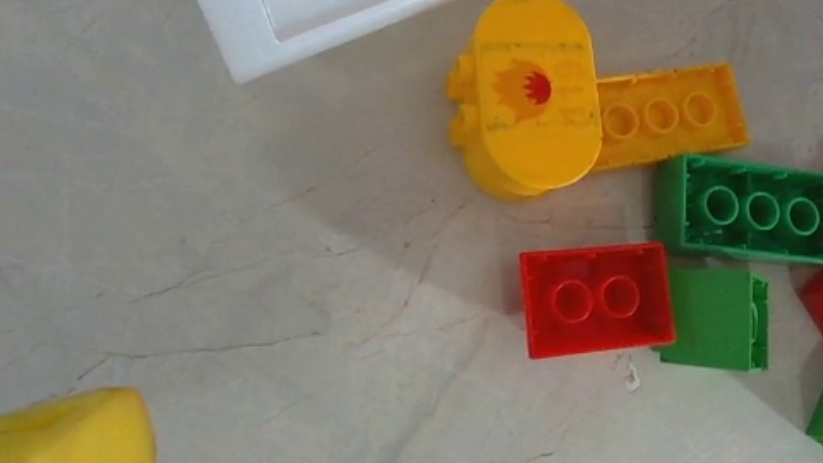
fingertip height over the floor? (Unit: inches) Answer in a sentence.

I'd estimate 4.9 in.

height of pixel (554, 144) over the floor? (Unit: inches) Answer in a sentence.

Its height is 1.2 in.

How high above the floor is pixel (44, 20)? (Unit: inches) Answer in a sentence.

It's 0.0 in up.

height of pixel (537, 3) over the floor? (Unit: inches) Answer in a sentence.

Its height is 1.2 in.

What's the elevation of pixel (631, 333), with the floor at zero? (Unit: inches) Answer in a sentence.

It's 0.8 in up.

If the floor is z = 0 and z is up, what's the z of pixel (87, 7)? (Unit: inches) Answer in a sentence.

Its height is 0.0 in.

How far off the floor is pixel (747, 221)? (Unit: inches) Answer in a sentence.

It's 0.8 in up.

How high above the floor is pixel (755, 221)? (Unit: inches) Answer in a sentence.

Its height is 0.6 in.

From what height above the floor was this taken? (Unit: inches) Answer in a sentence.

It's 8.6 in up.

